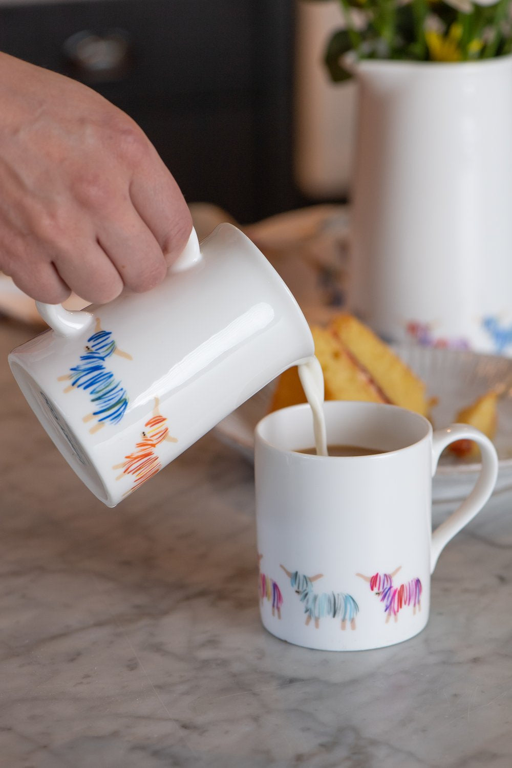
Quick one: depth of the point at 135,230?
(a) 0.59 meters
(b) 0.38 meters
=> (a) 0.59 meters
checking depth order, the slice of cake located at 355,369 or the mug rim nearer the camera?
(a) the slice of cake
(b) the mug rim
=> (b) the mug rim
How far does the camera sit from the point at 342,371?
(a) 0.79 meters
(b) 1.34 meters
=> (a) 0.79 meters
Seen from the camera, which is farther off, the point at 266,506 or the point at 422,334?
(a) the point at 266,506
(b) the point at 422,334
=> (b) the point at 422,334
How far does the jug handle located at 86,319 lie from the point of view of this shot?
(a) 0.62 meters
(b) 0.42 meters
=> (a) 0.62 meters
